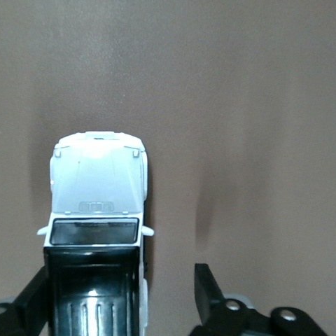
Prompt: What distance is the white jeep toy at (99, 231) from the robot's fingertips? Report lengths in centimetres.
Response: About 5.0cm.

